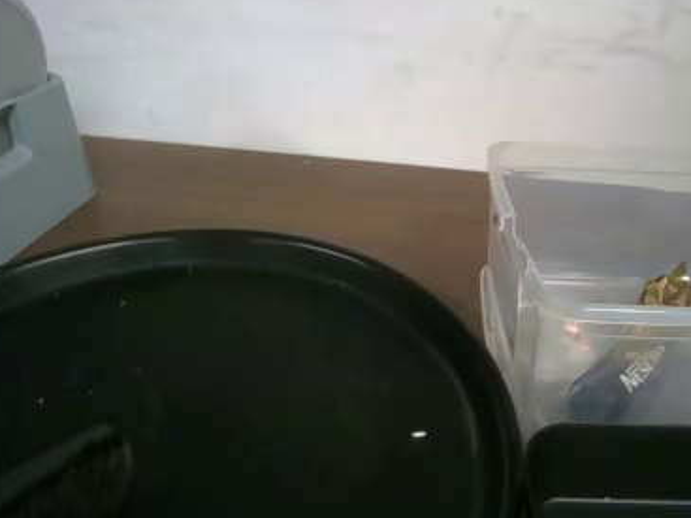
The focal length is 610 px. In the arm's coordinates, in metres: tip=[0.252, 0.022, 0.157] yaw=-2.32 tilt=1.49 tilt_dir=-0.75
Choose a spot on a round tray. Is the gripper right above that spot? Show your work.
Round tray: at (198, 390)
Where the gripper would land: below the picture
Offset right in the picture ≈ -0.112 m
Offset up in the picture ≈ 0.181 m
Picture right, in the arm's axes = (cos(yaw), sin(yaw)) = (cos(-2.32), sin(-2.32)) = (-0.681, -0.732)
Picture up, in the arm's axes = (-sin(yaw), cos(yaw)) = (0.732, -0.681)
Move = offset right × picture right + offset up × picture up = -0.112 × (-0.681, -0.732) + 0.181 × (0.732, -0.681) = (0.209, -0.041) m
New position = tip + move = (0.252, 0.022) + (0.209, -0.041) = (0.461, -0.019) m
Length of the move = √(0.209² + (-0.041)²) = 0.213 m
Lined up (within 0.02 m)? 0.213 ≥ 0.02, so no
